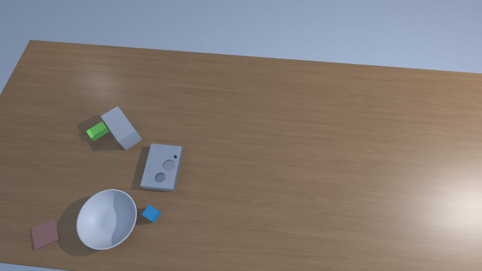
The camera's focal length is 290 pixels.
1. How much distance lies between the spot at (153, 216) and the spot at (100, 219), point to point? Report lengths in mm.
146 mm
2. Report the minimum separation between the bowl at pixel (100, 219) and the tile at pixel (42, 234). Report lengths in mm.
74 mm
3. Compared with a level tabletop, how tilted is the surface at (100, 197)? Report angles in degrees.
60°
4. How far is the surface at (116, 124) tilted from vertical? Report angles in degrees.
90°
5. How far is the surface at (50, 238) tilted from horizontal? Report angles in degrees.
0°
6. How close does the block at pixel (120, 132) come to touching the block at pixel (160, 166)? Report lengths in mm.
41 mm
